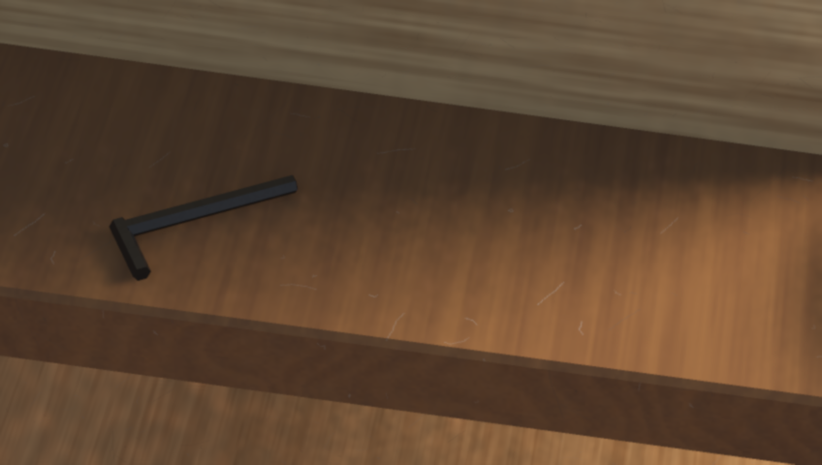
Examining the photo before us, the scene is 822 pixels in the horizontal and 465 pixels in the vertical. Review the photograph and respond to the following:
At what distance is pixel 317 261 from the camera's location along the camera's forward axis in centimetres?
77.6

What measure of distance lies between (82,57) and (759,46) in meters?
0.213

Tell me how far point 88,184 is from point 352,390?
0.103 m

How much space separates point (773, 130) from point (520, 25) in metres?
0.085

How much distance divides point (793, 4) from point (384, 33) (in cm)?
12.5

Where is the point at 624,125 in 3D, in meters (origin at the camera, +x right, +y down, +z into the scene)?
(0.066, -0.033, 0.819)

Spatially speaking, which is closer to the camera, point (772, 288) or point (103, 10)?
point (772, 288)

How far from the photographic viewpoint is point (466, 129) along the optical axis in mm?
817

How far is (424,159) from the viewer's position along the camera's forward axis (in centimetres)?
80.7

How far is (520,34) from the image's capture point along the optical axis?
801 mm

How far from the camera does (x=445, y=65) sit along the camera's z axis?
2.673 ft

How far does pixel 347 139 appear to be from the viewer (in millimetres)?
813

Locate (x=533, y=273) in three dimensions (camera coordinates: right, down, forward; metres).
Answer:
(0.036, 0.012, 0.774)

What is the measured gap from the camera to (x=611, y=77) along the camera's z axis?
2.646ft

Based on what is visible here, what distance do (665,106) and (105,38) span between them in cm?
17.6

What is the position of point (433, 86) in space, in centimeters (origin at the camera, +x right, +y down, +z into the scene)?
(0.7, -4.5, 82.2)

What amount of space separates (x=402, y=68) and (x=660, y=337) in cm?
12.5

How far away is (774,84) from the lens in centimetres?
79.7

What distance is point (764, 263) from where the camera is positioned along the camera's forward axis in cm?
78.0

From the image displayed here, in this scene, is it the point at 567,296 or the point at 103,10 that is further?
the point at 103,10
